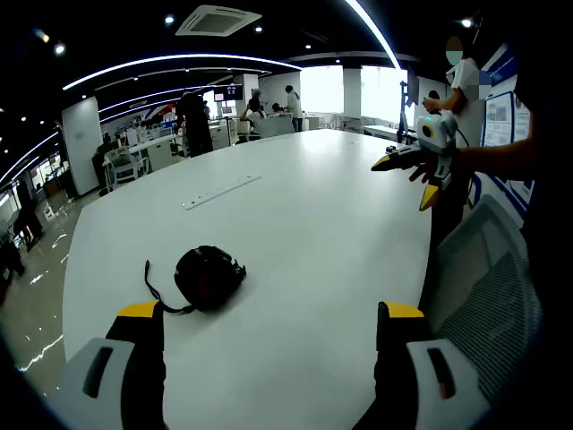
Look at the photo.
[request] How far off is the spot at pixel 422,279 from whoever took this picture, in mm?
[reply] 263 millimeters
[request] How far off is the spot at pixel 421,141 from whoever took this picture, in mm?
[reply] 270 millimeters
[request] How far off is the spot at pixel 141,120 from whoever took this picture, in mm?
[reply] 4406 millimeters
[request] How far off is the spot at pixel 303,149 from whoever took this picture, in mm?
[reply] 1063 millimeters
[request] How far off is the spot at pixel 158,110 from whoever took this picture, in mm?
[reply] 4893 millimeters
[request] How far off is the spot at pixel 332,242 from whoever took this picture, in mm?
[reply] 369 millimeters
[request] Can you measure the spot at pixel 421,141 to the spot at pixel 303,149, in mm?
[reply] 842 millimeters
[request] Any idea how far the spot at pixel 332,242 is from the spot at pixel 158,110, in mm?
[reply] 7298 millimeters
